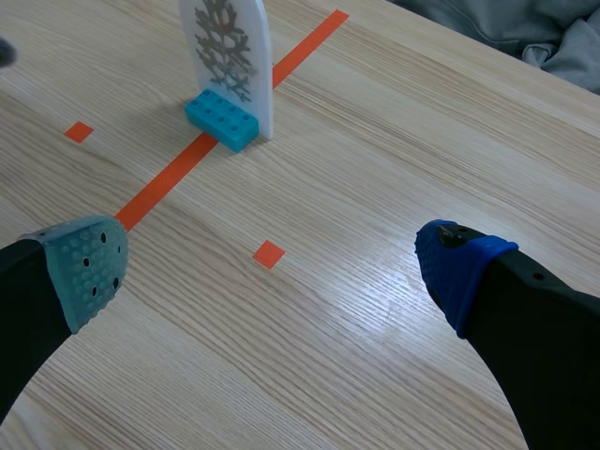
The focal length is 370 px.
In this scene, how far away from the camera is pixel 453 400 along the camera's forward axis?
0.884 feet

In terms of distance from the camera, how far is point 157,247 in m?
0.30

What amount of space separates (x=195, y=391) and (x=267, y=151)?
217 mm

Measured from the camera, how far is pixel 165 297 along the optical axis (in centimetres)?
28.1

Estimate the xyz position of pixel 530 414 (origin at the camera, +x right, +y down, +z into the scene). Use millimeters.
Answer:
(46, 39, 74)

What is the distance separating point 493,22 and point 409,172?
408 millimetres

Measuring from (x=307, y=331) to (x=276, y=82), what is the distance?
0.27m

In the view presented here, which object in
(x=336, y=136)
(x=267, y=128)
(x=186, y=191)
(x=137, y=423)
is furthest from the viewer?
(x=336, y=136)

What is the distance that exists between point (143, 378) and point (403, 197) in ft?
0.86

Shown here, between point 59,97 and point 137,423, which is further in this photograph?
point 59,97

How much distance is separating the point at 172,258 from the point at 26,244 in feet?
0.73

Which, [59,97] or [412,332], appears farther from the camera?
[59,97]

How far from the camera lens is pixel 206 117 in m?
0.34

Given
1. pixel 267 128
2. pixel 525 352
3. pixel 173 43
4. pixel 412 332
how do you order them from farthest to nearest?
pixel 173 43 → pixel 267 128 → pixel 412 332 → pixel 525 352

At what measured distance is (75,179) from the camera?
0.32 m

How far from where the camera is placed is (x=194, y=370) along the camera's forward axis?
25.9cm

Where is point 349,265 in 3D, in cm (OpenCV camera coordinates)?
(3.7, 3.6, 31.1)

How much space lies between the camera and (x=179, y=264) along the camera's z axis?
29.4cm

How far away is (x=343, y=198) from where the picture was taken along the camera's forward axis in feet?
1.12

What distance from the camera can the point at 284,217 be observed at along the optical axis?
325 mm

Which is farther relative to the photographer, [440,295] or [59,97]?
[59,97]

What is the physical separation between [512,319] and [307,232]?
0.25m

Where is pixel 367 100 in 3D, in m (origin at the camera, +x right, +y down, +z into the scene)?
(0.069, -0.136, 0.404)
